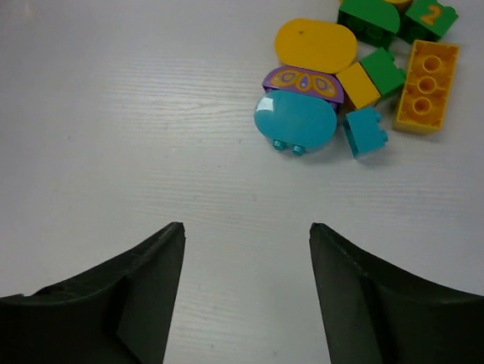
Question: To slide the purple lego at (294,80) horizontally in the image until it touches the small yellow plastic brick at (434,59), which way does the purple lego at (294,80) move, right or left?
A: right B: left
Answer: A

Question: Would it be wrong to deny that the purple lego at (294,80) is to the right of the small yellow plastic brick at (434,59), from the camera's perspective?
A: no B: yes
Answer: A

